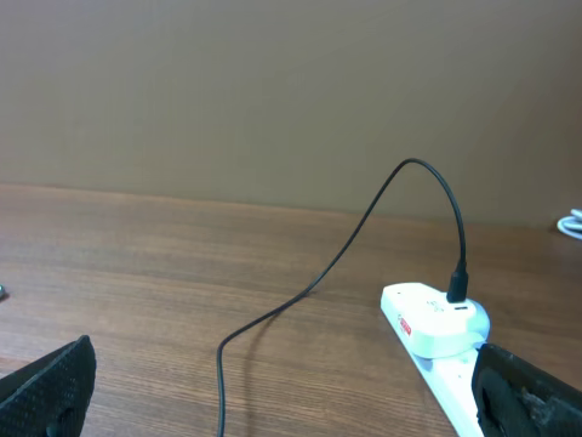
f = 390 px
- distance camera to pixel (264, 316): 0.393 meters
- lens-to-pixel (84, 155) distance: 0.656 meters
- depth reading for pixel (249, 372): 0.329 meters
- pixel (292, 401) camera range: 0.305 meters
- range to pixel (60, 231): 0.543 meters
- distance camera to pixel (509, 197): 0.581 meters
